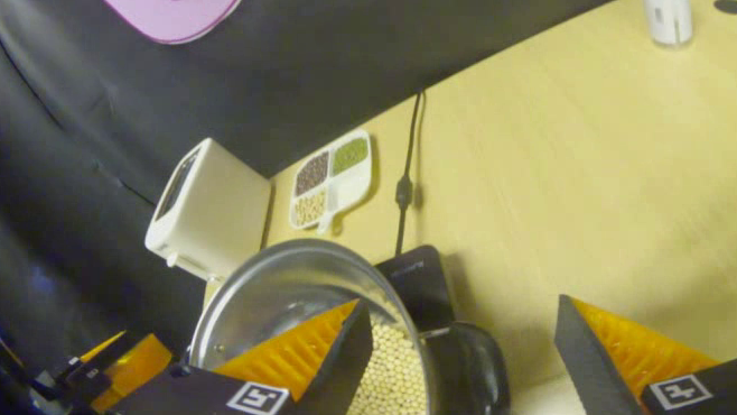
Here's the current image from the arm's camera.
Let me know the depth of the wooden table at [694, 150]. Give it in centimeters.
23.0

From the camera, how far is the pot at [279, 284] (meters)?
0.331

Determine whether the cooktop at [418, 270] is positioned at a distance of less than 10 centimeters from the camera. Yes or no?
No

